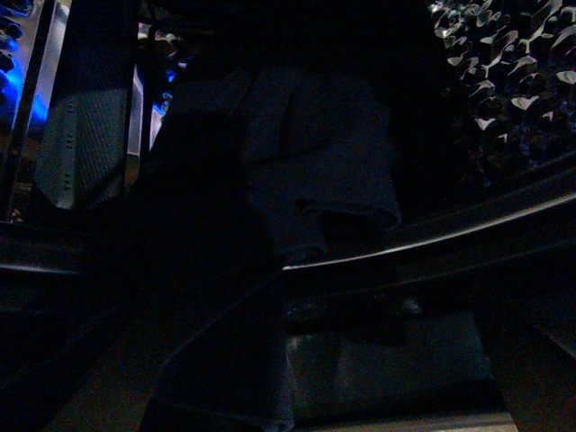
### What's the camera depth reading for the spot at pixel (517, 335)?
80 mm

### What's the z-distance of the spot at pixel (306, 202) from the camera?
185 mm

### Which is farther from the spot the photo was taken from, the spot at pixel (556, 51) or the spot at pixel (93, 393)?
the spot at pixel (556, 51)

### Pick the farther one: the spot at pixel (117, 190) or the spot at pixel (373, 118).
the spot at pixel (117, 190)

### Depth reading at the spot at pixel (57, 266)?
161 mm

